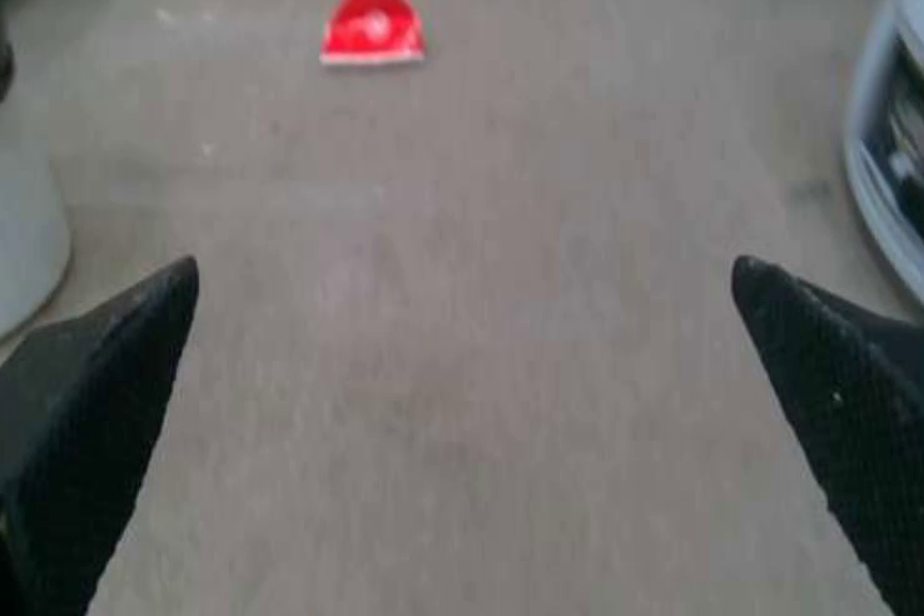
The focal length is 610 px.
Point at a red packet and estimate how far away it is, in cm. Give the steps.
Location: (373, 30)
Opposite edges: (331, 19), (420, 19)
Apparent span = 420 - 331 = 89 px
Actual span ≈ 14.4 cm
Distance = focal length * actual span / apparent span = 610 * 14.4 / 89 = 98.7 cm
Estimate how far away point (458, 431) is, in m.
0.529
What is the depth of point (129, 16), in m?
1.155
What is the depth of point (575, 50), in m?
0.942
